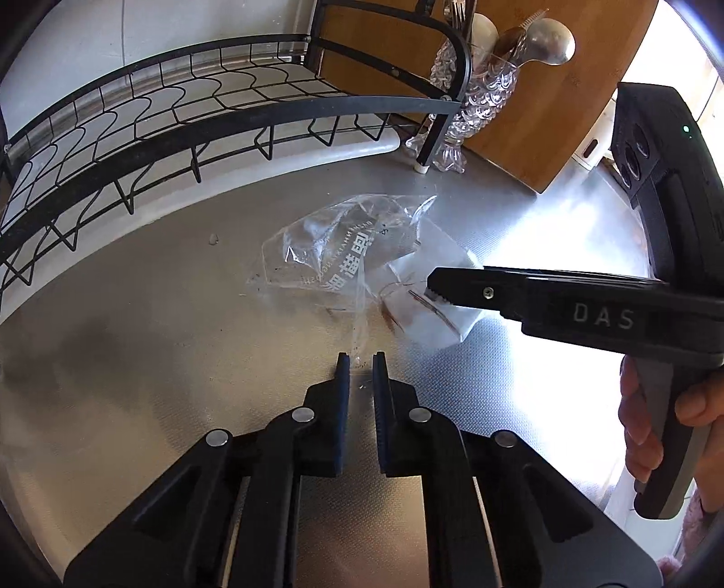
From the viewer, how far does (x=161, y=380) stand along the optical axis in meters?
0.100

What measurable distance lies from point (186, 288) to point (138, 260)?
42mm

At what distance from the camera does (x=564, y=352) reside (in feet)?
0.549

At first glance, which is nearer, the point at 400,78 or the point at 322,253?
the point at 322,253

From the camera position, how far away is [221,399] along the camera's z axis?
0.344 feet

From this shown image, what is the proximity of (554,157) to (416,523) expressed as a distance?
1.185ft

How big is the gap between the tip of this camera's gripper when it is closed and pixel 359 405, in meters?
0.021

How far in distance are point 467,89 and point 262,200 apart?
0.608 feet

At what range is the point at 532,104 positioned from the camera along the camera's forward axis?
0.685 feet

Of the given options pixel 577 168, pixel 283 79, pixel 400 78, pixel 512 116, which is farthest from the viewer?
pixel 577 168

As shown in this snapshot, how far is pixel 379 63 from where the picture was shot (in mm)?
191

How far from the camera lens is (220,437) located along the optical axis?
0.210ft

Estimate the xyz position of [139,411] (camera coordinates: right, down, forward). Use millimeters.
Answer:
(-103, 56, 89)

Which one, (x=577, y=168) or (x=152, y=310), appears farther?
(x=577, y=168)

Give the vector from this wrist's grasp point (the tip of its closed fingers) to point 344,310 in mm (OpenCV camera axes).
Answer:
(-9, -25, 11)

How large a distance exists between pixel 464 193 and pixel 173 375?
10.16 inches

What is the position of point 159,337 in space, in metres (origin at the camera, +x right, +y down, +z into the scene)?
(-0.100, 0.023, 0.109)

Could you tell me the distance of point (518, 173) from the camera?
11.05 inches

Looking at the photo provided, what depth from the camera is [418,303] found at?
14.7cm

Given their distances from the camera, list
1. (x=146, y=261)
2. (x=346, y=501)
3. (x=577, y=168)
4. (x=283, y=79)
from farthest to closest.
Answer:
(x=577, y=168) > (x=283, y=79) > (x=146, y=261) > (x=346, y=501)

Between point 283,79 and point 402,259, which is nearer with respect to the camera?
point 402,259

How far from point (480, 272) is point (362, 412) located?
83mm

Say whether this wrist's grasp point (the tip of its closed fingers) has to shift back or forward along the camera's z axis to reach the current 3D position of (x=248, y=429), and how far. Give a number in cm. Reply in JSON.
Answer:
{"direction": "back", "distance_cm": 2.9}

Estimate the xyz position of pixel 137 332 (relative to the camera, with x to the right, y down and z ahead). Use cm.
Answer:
(-11.4, 2.1, 10.6)

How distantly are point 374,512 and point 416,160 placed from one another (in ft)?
0.877

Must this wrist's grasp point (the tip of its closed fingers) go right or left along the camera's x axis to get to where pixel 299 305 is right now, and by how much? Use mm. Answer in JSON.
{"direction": "left", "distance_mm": 31}

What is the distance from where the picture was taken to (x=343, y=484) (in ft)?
0.324
